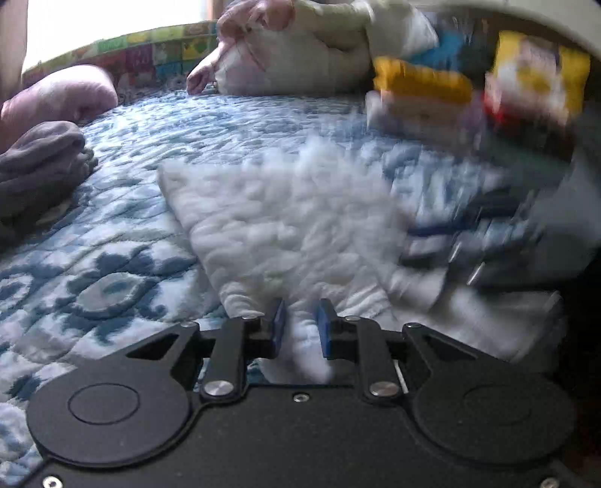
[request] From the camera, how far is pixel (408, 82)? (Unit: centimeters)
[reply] 43.6cm
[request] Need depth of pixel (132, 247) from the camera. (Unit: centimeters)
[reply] 21.3cm
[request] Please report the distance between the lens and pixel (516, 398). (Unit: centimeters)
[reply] 4.5cm
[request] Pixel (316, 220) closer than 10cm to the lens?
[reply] no
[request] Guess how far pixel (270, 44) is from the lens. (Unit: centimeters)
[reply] 74.4cm
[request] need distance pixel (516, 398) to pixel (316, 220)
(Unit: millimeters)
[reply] 168mm
